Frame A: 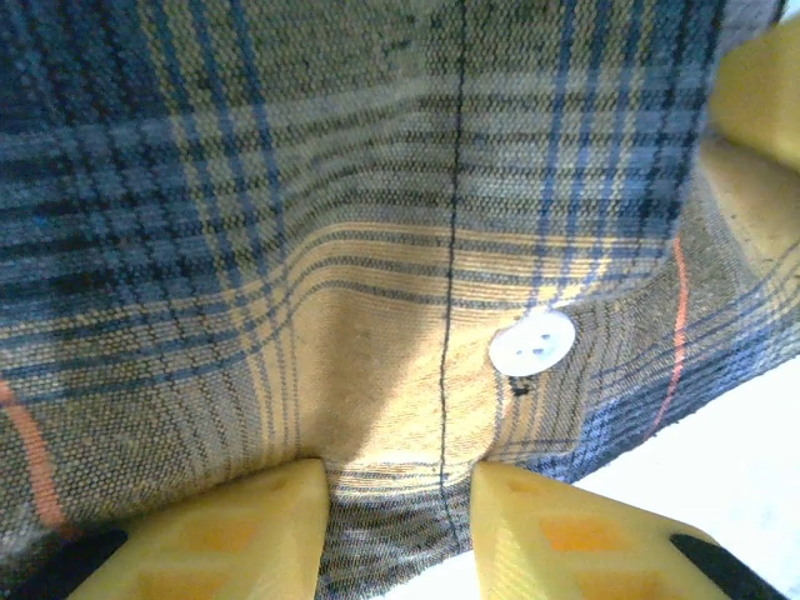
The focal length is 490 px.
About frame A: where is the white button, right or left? right
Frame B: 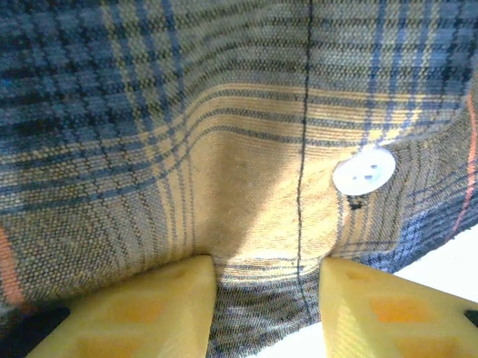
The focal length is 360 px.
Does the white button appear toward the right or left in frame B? right
